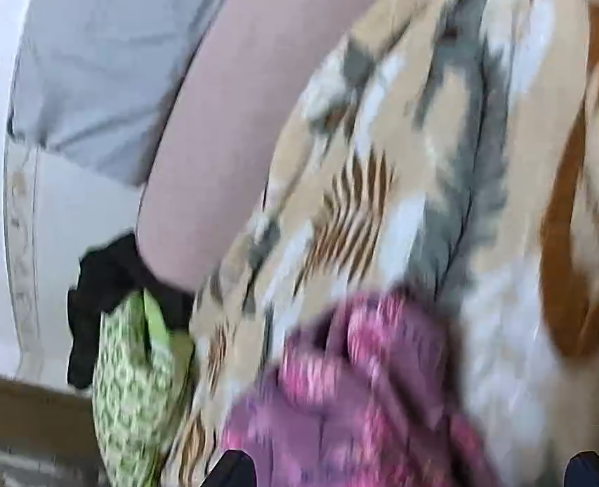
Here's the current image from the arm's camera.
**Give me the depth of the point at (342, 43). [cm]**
Roughly 43.4 centimeters from the viewpoint.

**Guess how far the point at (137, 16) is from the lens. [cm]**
Approximately 56.2 centimeters.

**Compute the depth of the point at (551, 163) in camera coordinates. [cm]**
Close to 17.1 centimeters.

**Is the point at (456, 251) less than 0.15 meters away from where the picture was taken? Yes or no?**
no

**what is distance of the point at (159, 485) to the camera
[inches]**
33.2 inches or so.

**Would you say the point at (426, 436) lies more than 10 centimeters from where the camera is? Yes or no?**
yes

